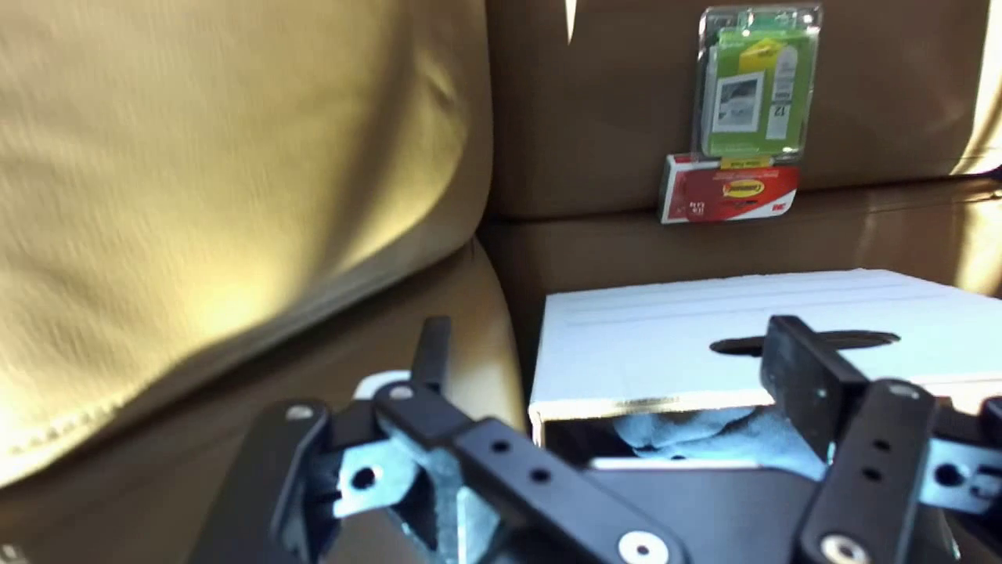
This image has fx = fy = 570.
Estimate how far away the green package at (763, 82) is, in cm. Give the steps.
Physical size ≈ 8.6 cm
Opposite edges: (704, 78), (812, 87)
Size in the image = √((812 − 704)² + (87 − 78)²) = 108 px
Depth = focal length × physical size / size in the image = 570 × 8.6 / 108 = 45.4 cm
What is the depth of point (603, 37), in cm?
48.6
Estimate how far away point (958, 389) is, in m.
0.27
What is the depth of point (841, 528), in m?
0.07
